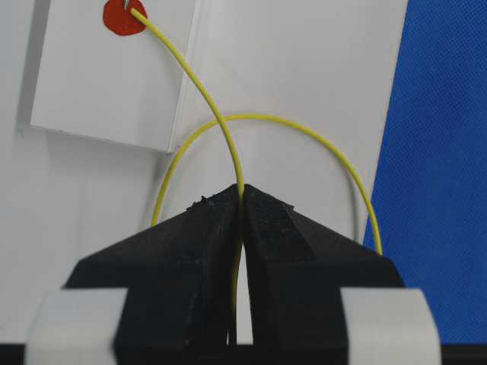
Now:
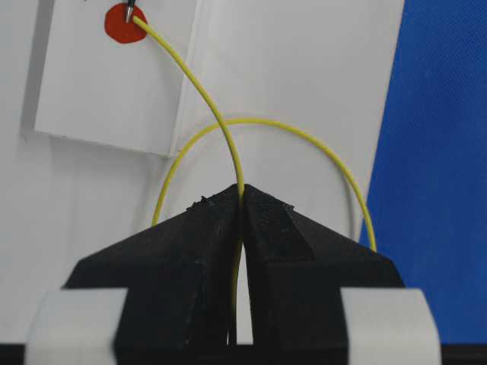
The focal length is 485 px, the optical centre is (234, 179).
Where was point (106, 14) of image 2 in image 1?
[104, 6]
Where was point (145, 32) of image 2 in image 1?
[144, 25]
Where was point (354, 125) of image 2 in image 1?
[359, 121]
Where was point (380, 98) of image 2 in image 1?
[384, 93]
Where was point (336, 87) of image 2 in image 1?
[340, 82]
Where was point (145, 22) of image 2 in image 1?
[145, 15]
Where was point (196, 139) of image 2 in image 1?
[196, 135]
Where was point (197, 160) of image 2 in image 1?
[197, 156]
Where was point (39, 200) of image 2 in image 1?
[35, 197]
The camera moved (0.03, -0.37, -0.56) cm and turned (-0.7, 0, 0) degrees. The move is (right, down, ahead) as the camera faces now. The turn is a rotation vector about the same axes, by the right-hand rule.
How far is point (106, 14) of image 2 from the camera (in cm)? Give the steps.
Same point in image 1: (104, 6)
Lens distortion: small
Without the rotation = (104, 6) rotated by (0.7, 0, 0) degrees = (103, -1)
Disparity in y = -1 - 14 = -15 px
Pixels from centre = -1 - 179 = -180 px
Depth = (focal length × move down - pixels from centre × move ahead) / disparity = (485 × (-0.37) - (-180) × (-0.56)) / (-15) = (-179.45 - 100.8) / (-15) = -280.25 / (-15) = 18.7 cm
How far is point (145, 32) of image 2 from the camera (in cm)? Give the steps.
Same point in image 1: (144, 25)
Lens distortion: small
Without the rotation = (144, 25) rotated by (0.7, 0, 0) degrees = (144, 18)
Disparity in y = 18 - 32 = -14 px
Pixels from centre = 18 - 179 = -161 px
Depth = (focal length × move down - pixels from centre × move ahead) / disparity = (485 × (-0.37) - (-161) × (-0.56)) / (-14) = (-179.45 - 90.16) / (-14) = -269.61 / (-14) = 19.3 cm
